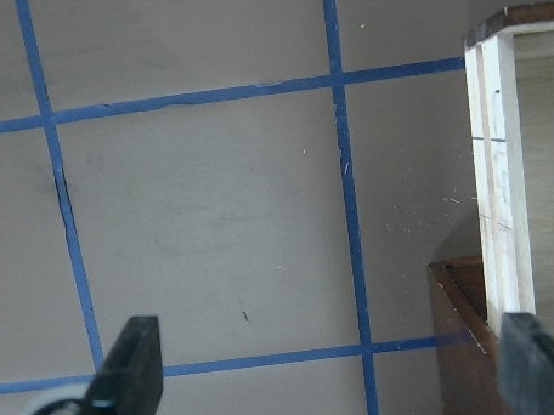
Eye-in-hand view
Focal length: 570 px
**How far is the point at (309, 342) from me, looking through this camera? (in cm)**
About 50.4 centimeters

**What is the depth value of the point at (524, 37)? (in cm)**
About 29.7 centimeters

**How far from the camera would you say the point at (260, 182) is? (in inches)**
About 18.6 inches

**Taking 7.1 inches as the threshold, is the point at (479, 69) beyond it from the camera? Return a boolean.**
True

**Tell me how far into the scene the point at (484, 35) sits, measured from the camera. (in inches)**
About 11.9 inches

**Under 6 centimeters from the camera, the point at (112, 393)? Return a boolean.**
False

